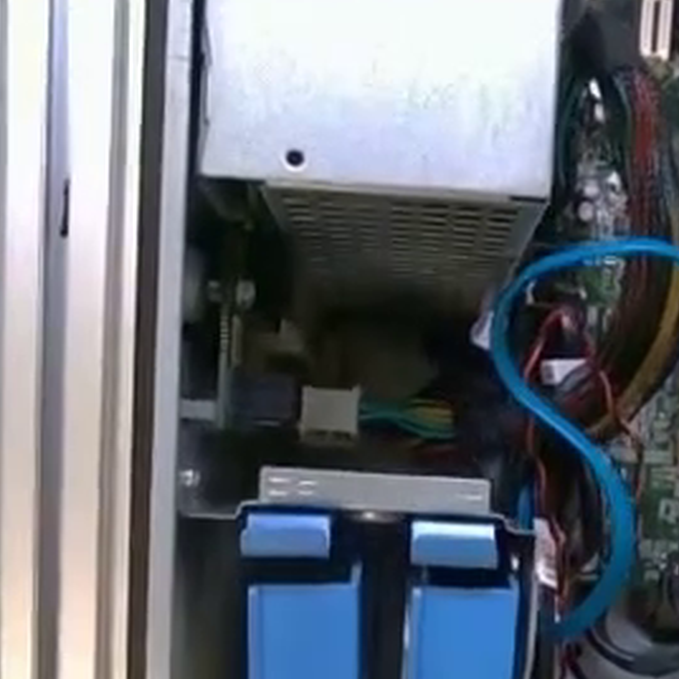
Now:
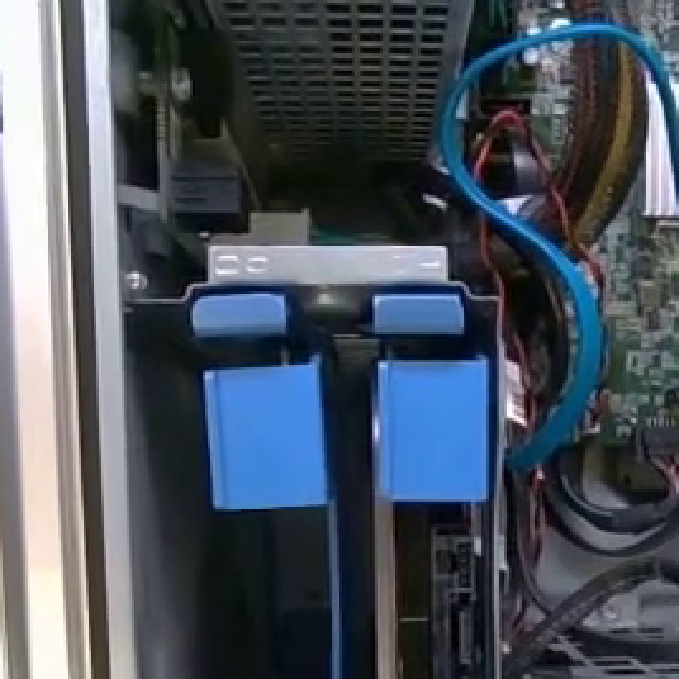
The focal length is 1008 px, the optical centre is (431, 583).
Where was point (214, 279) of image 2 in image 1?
[264, 498]
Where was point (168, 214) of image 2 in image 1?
[224, 418]
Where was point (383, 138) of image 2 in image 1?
[436, 298]
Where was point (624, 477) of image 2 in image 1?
[650, 614]
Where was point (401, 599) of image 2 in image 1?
out of view
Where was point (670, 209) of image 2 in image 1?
out of view
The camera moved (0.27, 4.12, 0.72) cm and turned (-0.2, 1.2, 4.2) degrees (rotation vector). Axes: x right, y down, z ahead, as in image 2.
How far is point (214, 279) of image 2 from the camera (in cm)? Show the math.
Match in image 1: (264, 498)
Lens distortion: small
Without the rotation = (264, 498) rotated by (0.2, -1.2, -4.2) degrees = (236, 507)
Disparity in y = 507 - 279 = 228 px
Pixels from centre = 507 - 583 = -76 px
Depth = (focal length * move down - pixels from centre * move ahead) / disparity = (1008 * 4.12 - (-76) * 0.72) / 228 = (4152.96 - (-54.72)) / 228 = 4207.68 / 228 = 18.5 cm
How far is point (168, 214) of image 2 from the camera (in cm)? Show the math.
Match in image 1: (224, 418)
Lens distortion: small
Without the rotation = (224, 418) rotated by (0.2, -1.2, -4.2) degrees = (190, 430)
Disparity in y = 430 - 214 = 216 px
Pixels from centre = 430 - 583 = -153 px
Depth = (focal length * move down - pixels from centre * move ahead) / disparity = (1008 * 4.12 - (-153) * 0.72) / 216 = (4152.96 - (-110.16)) / 216 = 4263.12 / 216 = 19.7 cm
